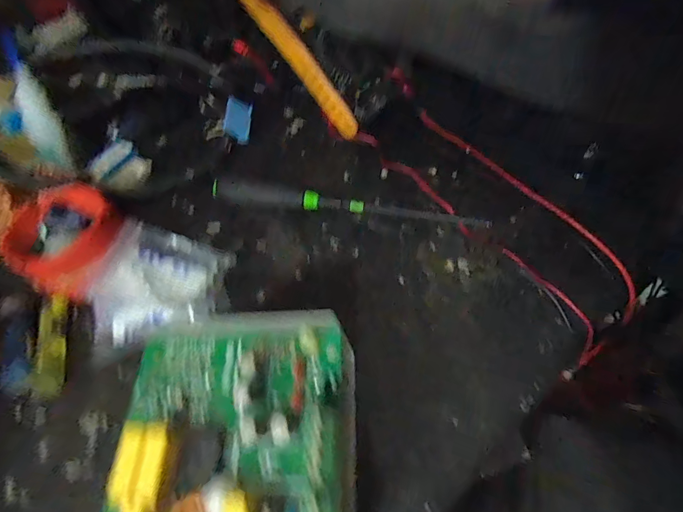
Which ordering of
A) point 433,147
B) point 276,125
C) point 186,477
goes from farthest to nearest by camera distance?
point 276,125 > point 433,147 > point 186,477

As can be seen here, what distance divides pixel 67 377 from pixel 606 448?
45.5 centimetres

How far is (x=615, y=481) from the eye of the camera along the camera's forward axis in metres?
0.321

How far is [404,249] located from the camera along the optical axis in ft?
0.981

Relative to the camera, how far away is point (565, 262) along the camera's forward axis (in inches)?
11.15

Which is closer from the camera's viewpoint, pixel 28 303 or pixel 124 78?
pixel 28 303

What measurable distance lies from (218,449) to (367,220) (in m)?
0.203

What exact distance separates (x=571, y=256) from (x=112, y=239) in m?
0.364

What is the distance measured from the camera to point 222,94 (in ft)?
1.305

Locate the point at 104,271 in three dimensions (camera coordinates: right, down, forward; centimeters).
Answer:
(-18.4, 1.2, 29.3)

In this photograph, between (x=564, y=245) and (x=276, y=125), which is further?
(x=276, y=125)

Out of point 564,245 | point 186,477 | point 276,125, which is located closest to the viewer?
point 186,477

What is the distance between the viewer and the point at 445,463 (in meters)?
0.220

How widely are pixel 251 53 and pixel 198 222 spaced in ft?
0.847

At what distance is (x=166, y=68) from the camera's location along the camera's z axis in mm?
397

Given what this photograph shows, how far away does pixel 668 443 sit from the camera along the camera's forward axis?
317 millimetres

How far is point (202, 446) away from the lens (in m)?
0.171

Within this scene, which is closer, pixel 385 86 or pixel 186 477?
pixel 186 477

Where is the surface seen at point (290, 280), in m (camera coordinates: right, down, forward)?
(-0.040, 0.020, 0.293)

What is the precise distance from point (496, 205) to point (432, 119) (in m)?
0.114

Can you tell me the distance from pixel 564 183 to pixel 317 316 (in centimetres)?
27.2

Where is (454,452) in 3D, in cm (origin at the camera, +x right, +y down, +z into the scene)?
(6.9, 12.0, 22.2)

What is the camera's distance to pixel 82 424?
0.249 metres
